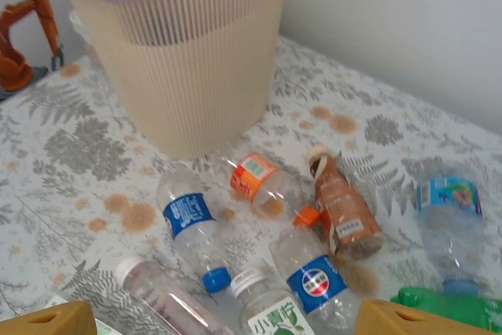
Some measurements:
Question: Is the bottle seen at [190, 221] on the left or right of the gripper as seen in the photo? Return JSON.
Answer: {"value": "left"}

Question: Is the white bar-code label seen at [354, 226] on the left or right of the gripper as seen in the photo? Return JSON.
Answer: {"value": "right"}

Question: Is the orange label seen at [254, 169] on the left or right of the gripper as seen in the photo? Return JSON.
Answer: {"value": "right"}

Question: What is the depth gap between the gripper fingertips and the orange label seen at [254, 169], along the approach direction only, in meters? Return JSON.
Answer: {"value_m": 0.324}

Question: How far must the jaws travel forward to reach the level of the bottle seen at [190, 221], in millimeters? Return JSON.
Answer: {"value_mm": 270}

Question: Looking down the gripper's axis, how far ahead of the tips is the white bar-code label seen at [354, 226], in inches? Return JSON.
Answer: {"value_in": 9.8}

